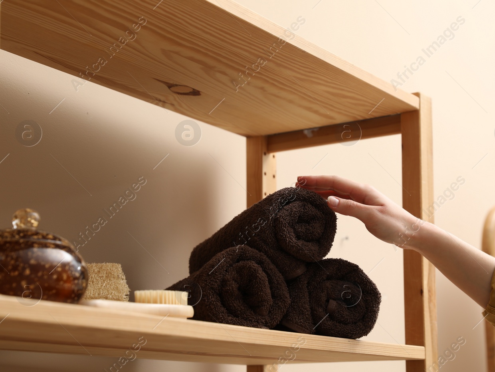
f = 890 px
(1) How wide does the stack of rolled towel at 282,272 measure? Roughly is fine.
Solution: roughly 22 cm
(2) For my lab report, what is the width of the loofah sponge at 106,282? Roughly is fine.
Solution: roughly 7 cm
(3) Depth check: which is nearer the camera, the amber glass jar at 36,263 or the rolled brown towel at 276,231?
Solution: the amber glass jar
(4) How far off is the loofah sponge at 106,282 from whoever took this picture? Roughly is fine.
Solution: roughly 134 cm
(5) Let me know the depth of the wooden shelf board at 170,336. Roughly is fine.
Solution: roughly 112 cm
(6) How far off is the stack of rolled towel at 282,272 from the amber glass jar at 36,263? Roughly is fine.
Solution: roughly 44 cm
